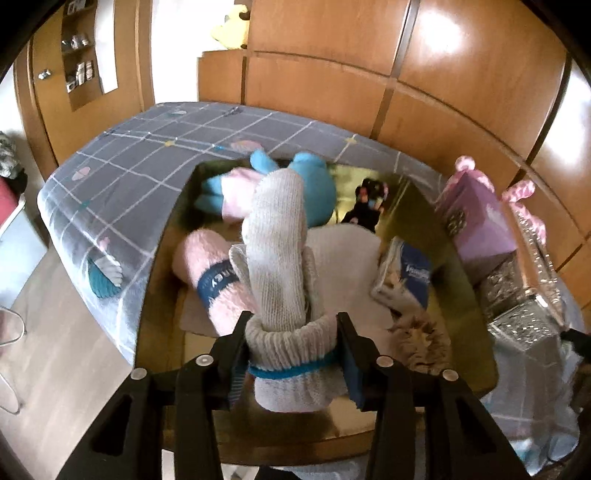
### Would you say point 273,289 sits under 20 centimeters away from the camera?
yes

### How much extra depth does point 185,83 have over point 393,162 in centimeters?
65 centimeters

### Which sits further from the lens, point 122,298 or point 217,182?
point 217,182

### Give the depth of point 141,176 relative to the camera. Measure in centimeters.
29 centimeters

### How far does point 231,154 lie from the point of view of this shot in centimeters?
34 centimeters

